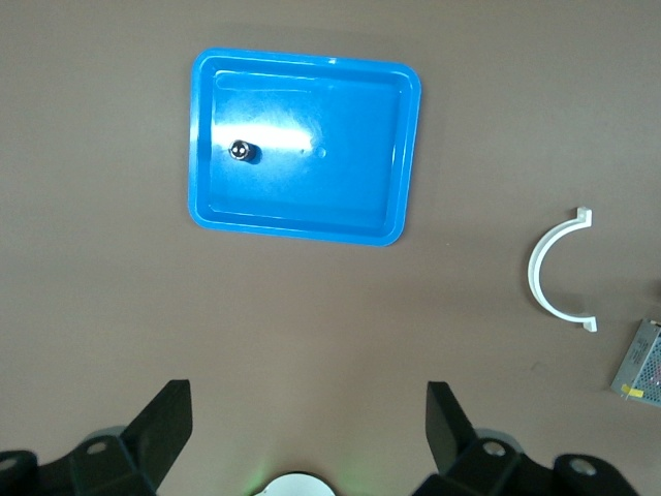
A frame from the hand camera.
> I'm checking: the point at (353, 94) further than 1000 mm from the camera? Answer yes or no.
no
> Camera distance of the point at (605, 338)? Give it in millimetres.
It's about 658 mm away.
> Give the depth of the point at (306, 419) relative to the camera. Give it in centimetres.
It's about 70.9 cm away.
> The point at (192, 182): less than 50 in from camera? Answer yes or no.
yes
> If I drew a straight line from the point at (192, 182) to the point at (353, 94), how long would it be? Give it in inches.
Close to 10.9 in.
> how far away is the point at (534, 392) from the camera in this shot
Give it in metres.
0.682 m.
